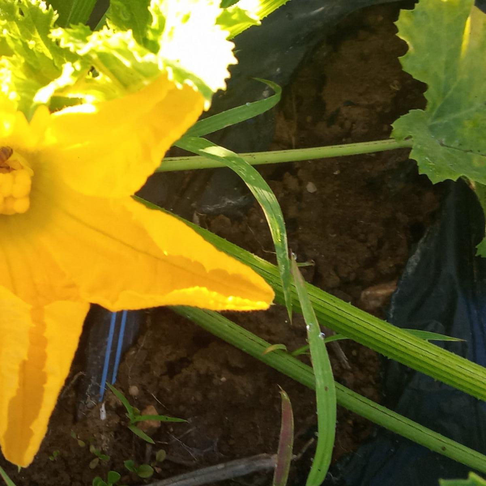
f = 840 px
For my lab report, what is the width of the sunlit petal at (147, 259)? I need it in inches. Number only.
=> 1.3
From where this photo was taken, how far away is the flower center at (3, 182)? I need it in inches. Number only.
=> 11.4
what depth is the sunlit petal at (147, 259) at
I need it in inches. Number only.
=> 10.9
